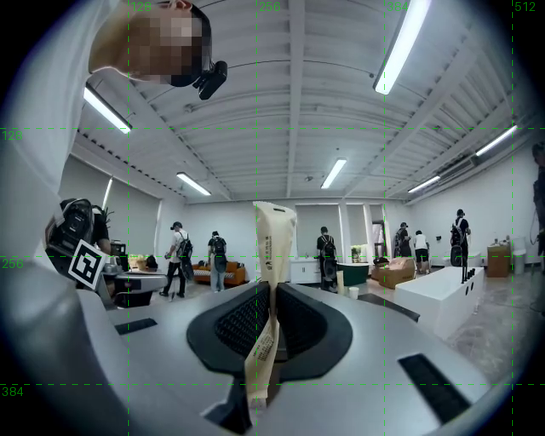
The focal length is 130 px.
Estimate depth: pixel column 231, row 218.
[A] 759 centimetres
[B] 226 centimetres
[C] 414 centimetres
C
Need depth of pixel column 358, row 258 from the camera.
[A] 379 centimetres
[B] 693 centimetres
A
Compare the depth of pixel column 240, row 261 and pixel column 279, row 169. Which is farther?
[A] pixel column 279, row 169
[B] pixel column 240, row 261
B
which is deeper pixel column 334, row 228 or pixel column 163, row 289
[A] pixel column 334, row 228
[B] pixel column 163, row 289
A
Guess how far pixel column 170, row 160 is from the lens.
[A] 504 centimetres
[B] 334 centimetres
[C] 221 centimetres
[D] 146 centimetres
C
